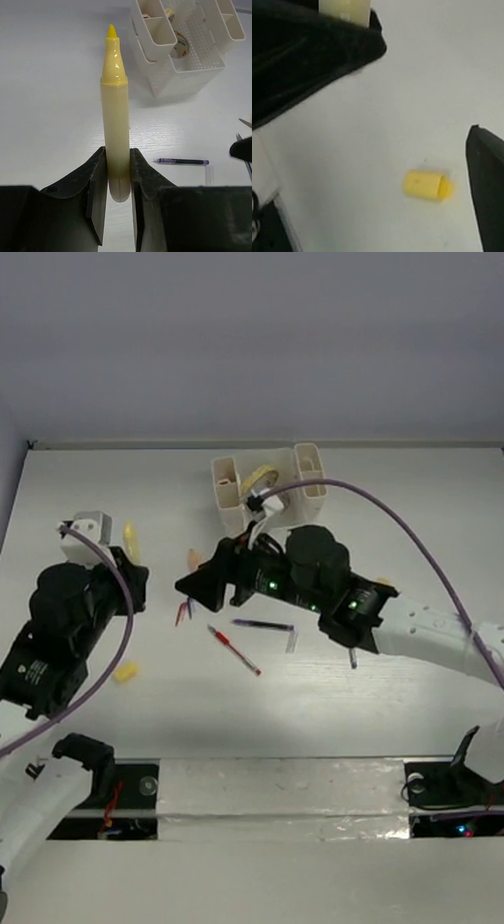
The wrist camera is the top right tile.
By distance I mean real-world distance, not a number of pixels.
direct distance pixel (423, 64)–pixel (480, 197) ... 15.2 inches
direct distance pixel (487, 79)–pixel (287, 29) ... 11.8 inches
direct distance pixel (343, 52)–the yellow cap near (426, 186) ... 9.7 inches
